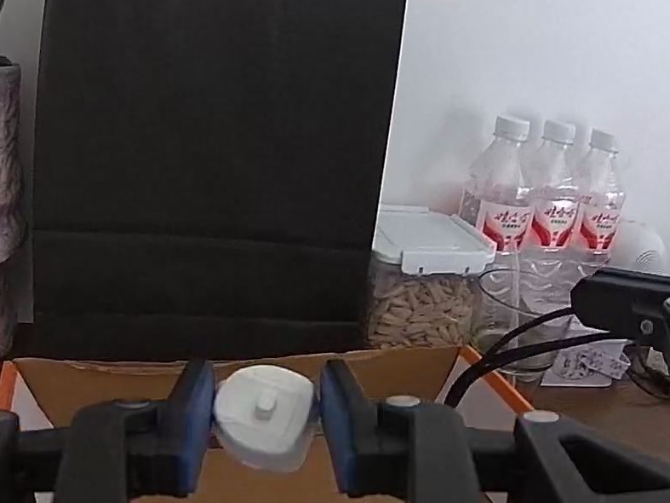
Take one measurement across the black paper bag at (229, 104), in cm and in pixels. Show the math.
Actual size ≈ 24.8 cm
Edge pixels: (38, 91), (390, 115)
Apparent size = √((390 - 38)² + (115 - 91)²) = 353 px
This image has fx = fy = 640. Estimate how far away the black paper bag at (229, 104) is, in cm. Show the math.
Distance = focal length · actual size / apparent size = 640 · 24.8 / 353 = 45.0 cm
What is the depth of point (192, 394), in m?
0.11
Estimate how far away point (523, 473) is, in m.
0.09
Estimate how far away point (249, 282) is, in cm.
48.0
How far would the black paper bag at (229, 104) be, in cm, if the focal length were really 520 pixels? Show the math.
Distance = focal length · actual size / apparent size = 520 · 24.8 / 353 = 36.5 cm
